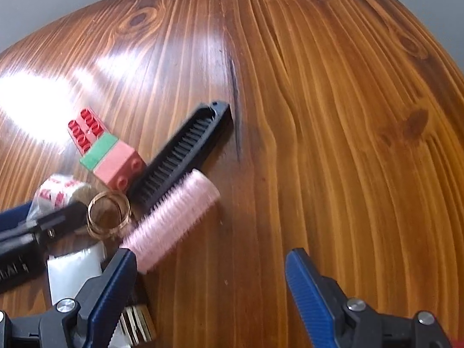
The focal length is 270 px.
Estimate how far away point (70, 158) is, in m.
0.23
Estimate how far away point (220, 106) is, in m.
0.20
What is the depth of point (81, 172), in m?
0.22
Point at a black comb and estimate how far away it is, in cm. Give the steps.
Position in the image: (195, 139)
Endpoints: (166, 143), (196, 168)
Size in pixels = sqrt((196 - 166)^2 + (168 - 143)^2) = 39 px
Real size: about 2.9 cm
Depth = focal length * real size / size in pixels = 270 * 2.9 / 39 = 20.1 cm
